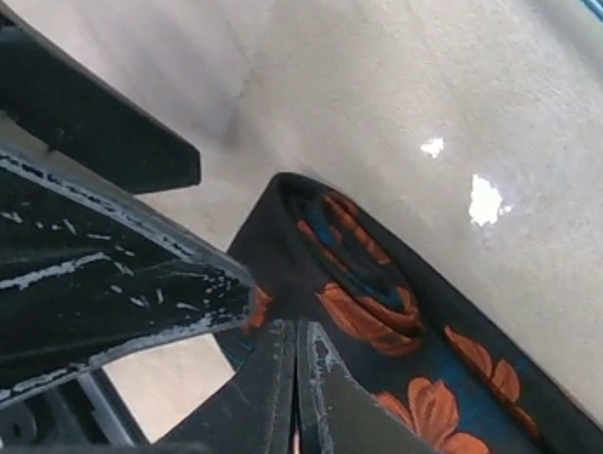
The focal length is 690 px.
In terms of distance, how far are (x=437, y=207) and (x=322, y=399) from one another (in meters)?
0.12

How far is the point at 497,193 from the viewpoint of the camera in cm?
19.2

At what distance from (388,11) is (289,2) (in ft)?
0.12

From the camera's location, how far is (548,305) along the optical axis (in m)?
0.19

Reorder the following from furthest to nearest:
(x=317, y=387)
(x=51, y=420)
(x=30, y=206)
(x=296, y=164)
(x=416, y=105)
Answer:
(x=51, y=420), (x=296, y=164), (x=416, y=105), (x=30, y=206), (x=317, y=387)

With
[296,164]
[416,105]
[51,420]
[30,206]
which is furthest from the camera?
[51,420]

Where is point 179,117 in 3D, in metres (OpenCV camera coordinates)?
(-0.045, -0.040, 0.253)

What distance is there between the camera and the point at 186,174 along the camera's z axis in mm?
218

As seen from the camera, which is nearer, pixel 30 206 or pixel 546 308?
pixel 30 206

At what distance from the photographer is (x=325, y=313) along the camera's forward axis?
179 mm

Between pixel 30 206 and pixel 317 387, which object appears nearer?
pixel 317 387

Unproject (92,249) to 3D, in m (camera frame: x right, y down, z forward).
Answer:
(-0.040, 0.004, 0.132)

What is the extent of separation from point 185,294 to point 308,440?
0.07m

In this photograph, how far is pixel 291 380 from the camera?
0.11 meters

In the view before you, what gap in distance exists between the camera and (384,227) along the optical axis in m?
0.21

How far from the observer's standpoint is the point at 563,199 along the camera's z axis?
182mm

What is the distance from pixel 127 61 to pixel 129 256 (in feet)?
0.50

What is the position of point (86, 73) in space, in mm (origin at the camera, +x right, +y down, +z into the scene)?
(-61, -43, 196)

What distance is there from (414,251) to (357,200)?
0.03 m

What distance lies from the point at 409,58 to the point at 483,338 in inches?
3.31

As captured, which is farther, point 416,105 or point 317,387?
point 416,105

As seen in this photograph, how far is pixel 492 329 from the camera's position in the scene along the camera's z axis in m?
0.19

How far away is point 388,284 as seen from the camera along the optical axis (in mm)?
193
